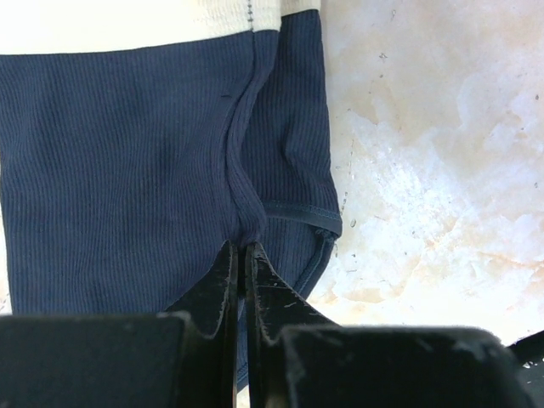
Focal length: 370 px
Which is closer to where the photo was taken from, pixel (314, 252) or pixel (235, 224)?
pixel (235, 224)
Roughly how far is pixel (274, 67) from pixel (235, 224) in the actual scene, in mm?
73
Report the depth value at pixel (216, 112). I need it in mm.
161
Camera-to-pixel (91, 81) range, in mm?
159
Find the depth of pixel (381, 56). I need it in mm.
170
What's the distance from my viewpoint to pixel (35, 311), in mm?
173
